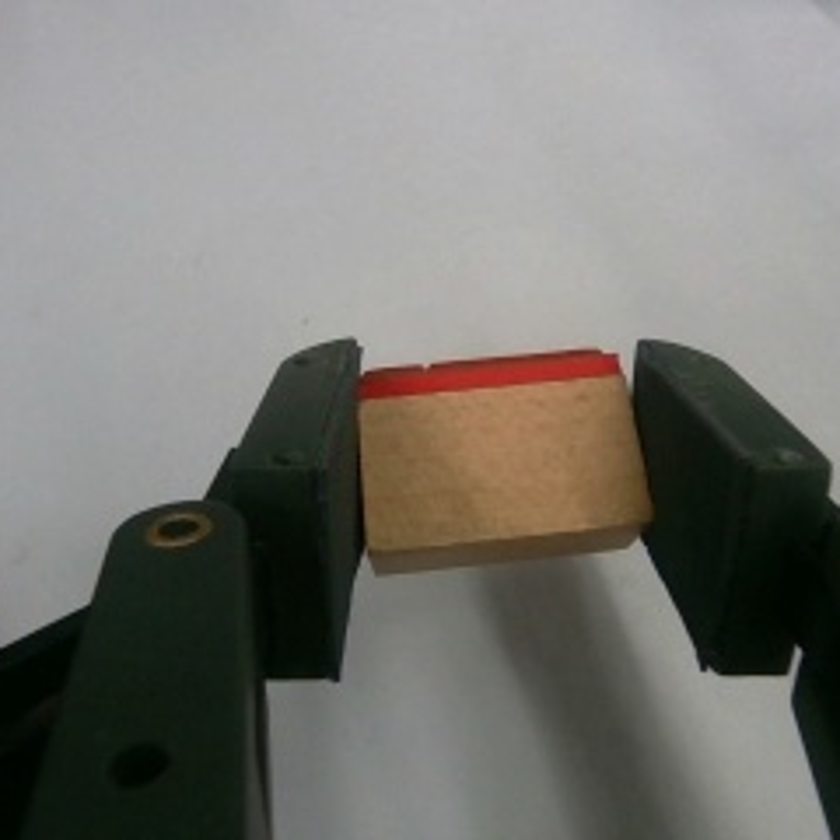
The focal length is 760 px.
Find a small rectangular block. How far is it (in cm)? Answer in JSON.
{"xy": [498, 463], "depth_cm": 9.6}
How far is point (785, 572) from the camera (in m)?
0.074
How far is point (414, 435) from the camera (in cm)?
9.7
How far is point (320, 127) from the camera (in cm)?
17.5
